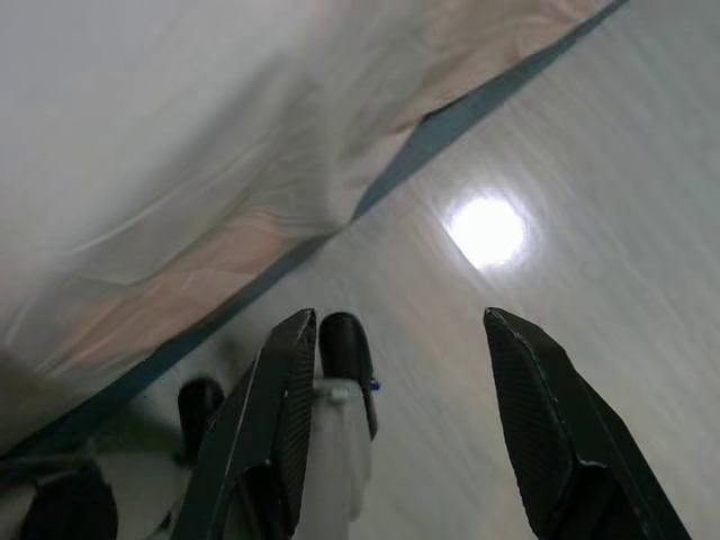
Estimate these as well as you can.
Query: How far does the floor seen at (585, 158) lie from the point of view of this shot? Give it in cm. Number only.
Result: 65.0
Query: Please tell me the depth of the surface at (492, 106) as seen from the camera. Give it in cm. Number only.
Result: 65.4
Query: Find the depth of the surface at (383, 251). Give it in cm. Number only.
Result: 64.6
Query: In the actual world, the surface at (541, 224) is how far from the floor seen at (585, 158)? Give it in cm. Number only.
Result: 11.5
Query: Measure the straight-line distance from the surface at (519, 222) to the surface at (492, 106). Give it in cm. Number only.
Result: 17.1
Query: Which one is more in the foreground, the surface at (501, 369) or the surface at (541, 224)?
Result: surface at (501, 369)
Query: Tell me the distance from the camera to the surface at (582, 209). Give it in cm. Number only.
Result: 64.7
Query: how far away is the surface at (519, 222) from the camera in this shot
Give it in cm. Number only.
Result: 64.9
